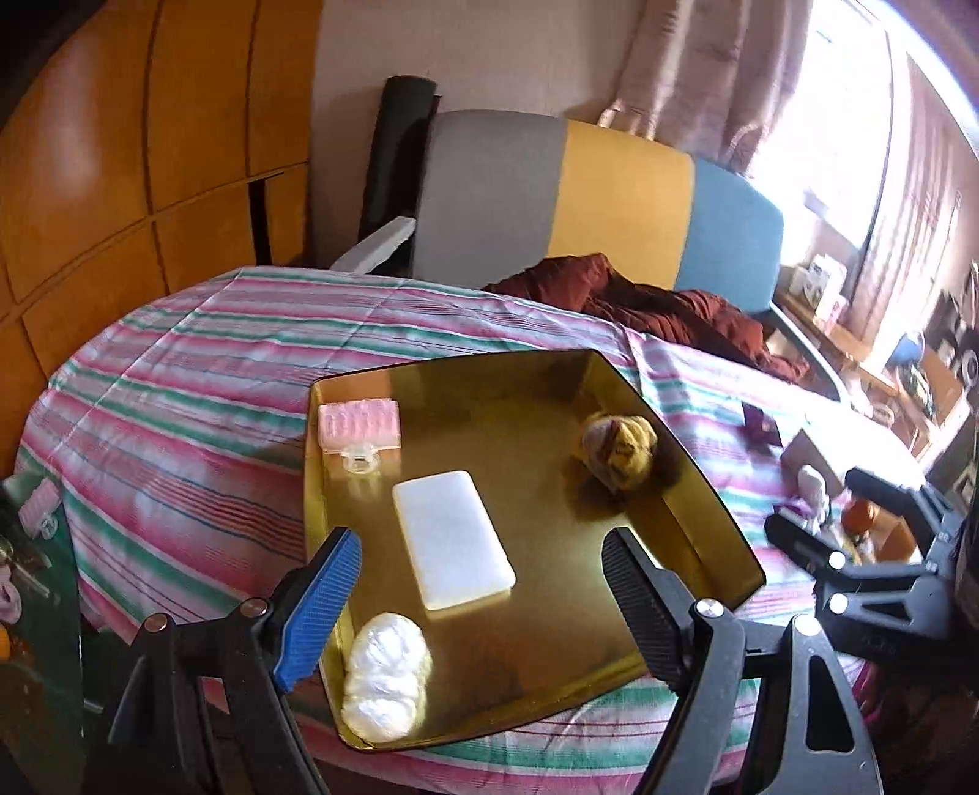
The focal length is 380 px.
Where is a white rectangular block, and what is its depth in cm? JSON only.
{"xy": [451, 539], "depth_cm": 23.6}
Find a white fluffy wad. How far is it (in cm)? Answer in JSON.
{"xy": [387, 679], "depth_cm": 15.6}
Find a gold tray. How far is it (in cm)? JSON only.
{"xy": [521, 441], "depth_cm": 33.5}
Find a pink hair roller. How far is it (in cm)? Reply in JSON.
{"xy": [360, 421], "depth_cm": 29.3}
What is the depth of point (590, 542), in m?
0.268
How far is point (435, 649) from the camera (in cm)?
20.2
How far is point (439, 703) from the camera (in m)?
0.177
